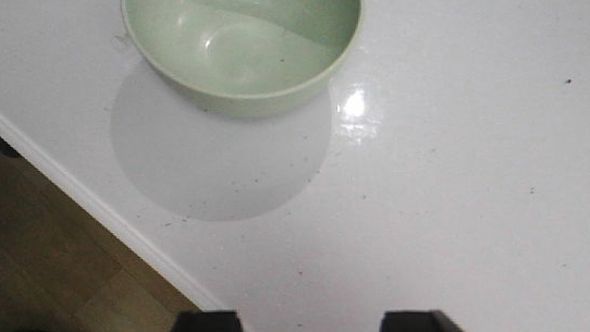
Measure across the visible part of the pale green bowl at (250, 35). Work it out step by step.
True span ~ 12.1 cm
Opposite edges: (132, 37), (353, 37)
Apparent span = 353 - 132 = 221 px
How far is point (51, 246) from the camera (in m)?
1.114
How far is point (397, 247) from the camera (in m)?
0.317
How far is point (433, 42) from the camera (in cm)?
37.5
